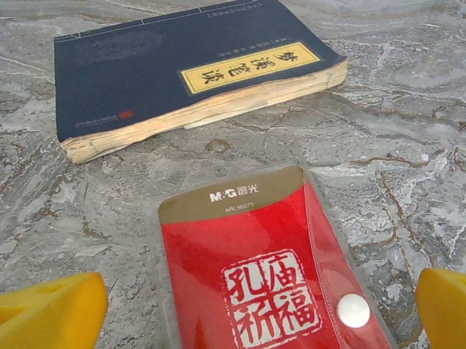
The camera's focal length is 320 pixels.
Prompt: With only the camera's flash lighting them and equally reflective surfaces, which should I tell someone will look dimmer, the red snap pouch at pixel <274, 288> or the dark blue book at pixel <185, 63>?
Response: the dark blue book

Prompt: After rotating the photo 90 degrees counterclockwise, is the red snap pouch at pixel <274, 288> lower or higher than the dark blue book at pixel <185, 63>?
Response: higher

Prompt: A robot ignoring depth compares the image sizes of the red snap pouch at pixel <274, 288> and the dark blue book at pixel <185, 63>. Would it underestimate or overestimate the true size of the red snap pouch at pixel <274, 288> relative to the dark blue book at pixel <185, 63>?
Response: overestimate

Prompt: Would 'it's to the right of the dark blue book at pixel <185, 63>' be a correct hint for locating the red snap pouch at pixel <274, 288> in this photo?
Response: yes

